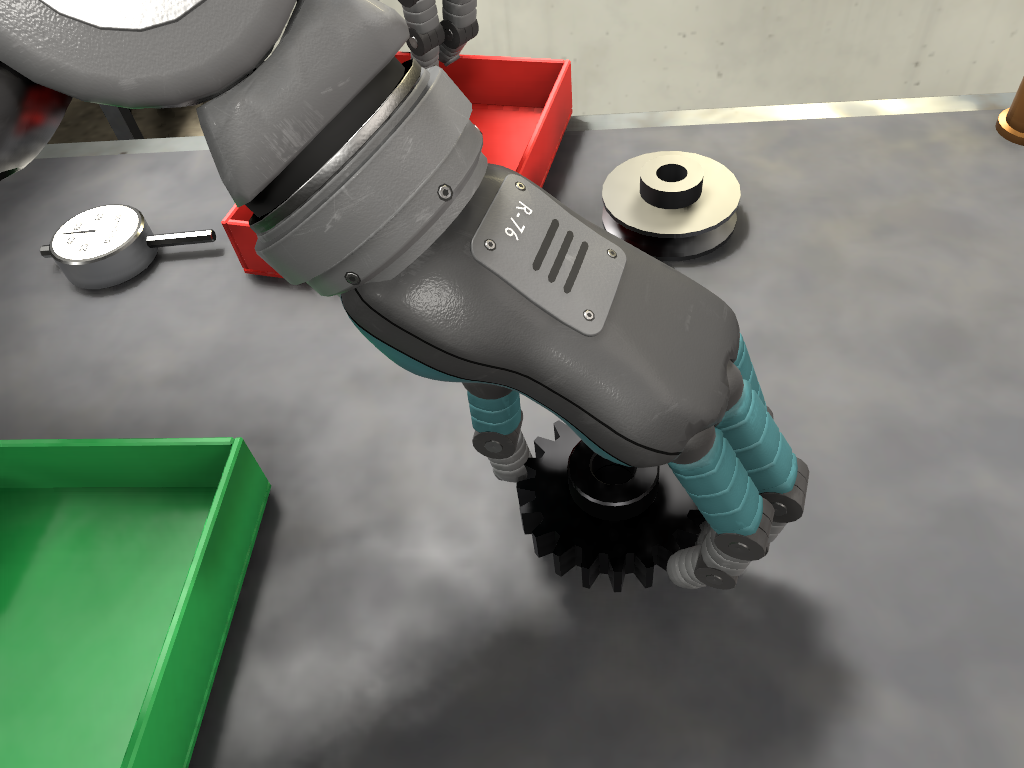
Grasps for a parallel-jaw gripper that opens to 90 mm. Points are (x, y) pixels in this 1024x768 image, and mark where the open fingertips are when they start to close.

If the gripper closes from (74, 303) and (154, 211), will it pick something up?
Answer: Yes

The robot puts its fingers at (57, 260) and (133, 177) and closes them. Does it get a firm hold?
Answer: No

